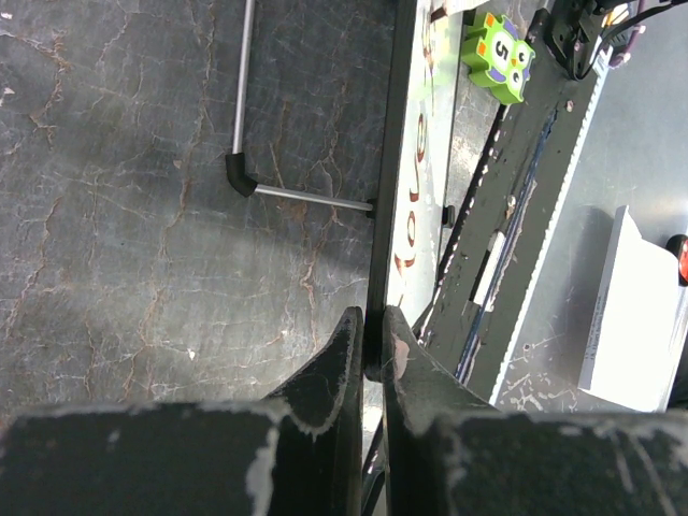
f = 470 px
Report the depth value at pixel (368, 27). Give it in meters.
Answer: About 0.314 meters.
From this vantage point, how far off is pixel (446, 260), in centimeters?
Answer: About 38.2 centimeters.
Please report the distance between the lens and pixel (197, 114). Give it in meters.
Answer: That's 0.258 meters.
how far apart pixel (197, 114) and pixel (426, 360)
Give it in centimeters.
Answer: Around 21.2 centimeters, point to point.
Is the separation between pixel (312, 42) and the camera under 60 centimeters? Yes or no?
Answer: Yes
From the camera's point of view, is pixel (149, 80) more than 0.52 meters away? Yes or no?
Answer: No
